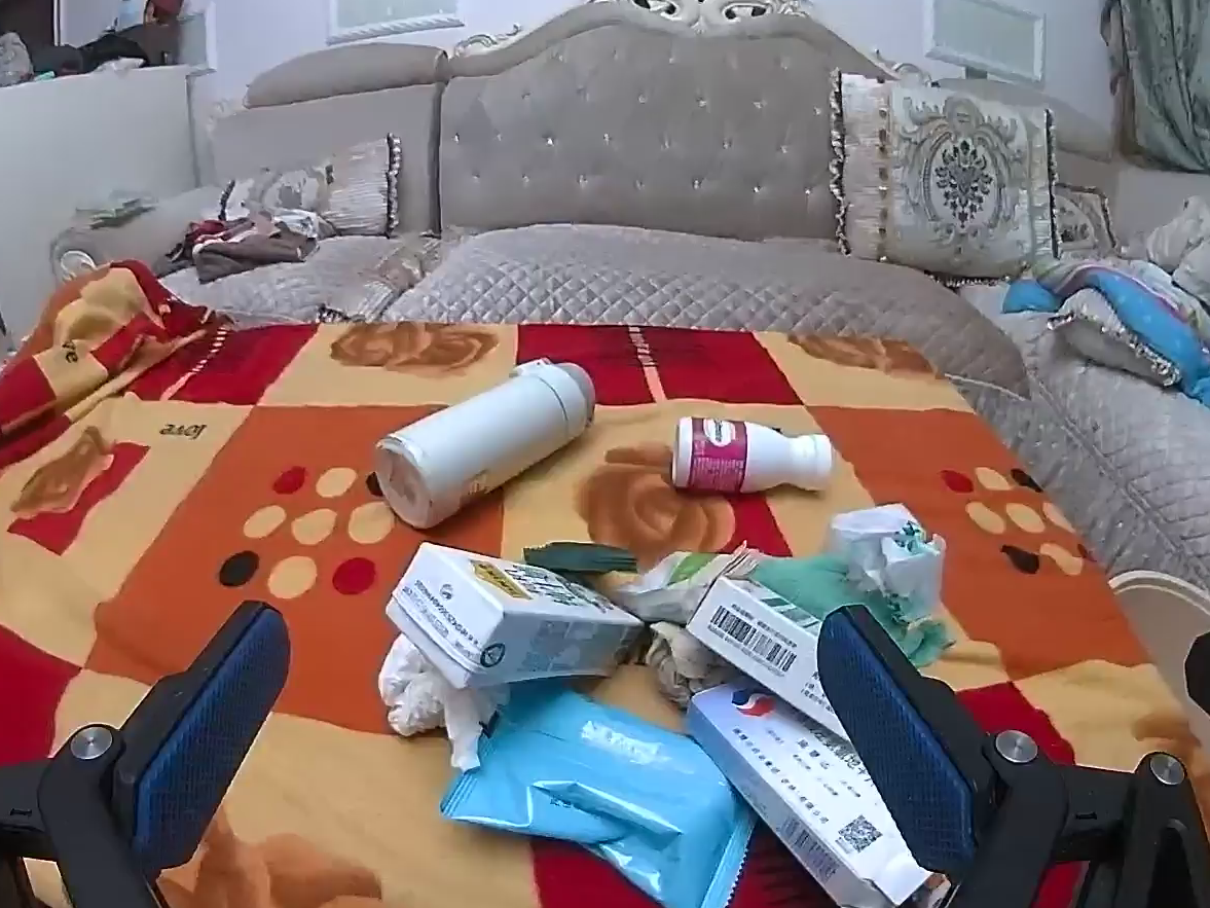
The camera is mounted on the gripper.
Test: the white flask at (x=462, y=450) width greater than 1 inch?
yep
I want to know how far the white carton at (x=497, y=622) is from the camera.
8.2 inches
The blue wipes packet at (x=616, y=785) or the white flask at (x=462, y=450): which one is nearer the camera?
the blue wipes packet
How far is the white carton at (x=497, y=622) located from the blue wipes packet at (x=616, y=785)?
3.3 inches
